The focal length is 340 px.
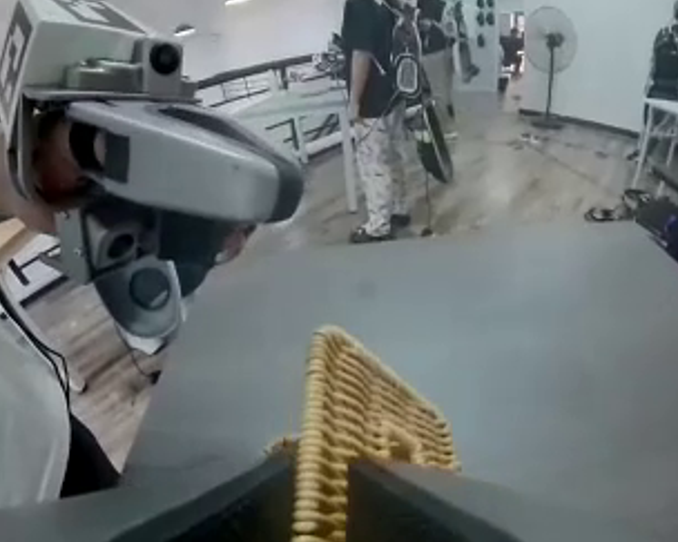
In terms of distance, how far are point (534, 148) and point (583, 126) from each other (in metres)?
1.46

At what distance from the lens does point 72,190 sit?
14.5cm

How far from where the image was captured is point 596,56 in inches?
125.14

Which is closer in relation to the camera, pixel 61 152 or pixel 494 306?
pixel 61 152

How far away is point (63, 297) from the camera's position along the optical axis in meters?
2.06

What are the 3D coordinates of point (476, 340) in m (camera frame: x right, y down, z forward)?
(0.163, 0.080, 0.380)

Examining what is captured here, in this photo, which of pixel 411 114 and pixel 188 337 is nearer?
pixel 188 337

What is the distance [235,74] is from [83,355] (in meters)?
2.63

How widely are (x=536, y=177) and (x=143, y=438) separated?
10.178 ft

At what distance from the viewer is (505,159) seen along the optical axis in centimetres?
296.1

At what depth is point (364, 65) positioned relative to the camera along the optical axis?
1.37 metres

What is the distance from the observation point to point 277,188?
0.11 m

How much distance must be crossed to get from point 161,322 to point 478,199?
7.199 ft

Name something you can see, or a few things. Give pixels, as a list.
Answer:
- wicker lid (371, 395)

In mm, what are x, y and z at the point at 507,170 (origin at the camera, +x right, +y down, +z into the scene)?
(1471, -886, 2751)

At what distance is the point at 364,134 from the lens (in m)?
1.62

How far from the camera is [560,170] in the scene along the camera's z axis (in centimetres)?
264.3

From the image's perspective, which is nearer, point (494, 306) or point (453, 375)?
point (453, 375)
